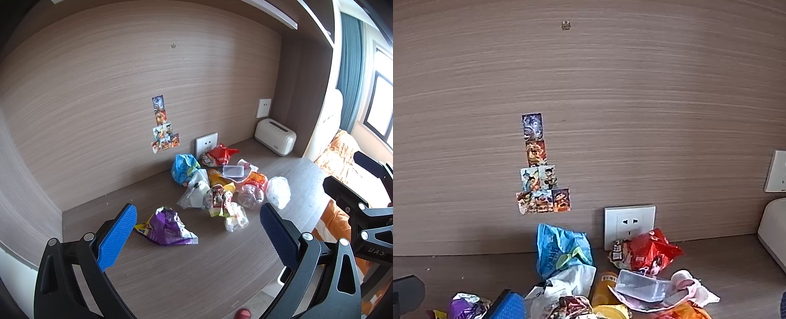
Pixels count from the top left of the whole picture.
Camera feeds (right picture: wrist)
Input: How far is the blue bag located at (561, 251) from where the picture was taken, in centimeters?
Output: 43.7 centimeters
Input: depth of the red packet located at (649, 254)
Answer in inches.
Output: 17.7 inches
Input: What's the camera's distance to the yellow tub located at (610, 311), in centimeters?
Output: 35.3 centimeters
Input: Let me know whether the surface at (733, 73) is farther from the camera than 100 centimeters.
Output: No
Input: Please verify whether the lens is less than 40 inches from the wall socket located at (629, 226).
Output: Yes
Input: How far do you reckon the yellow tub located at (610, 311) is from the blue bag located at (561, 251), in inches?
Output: 4.7 inches
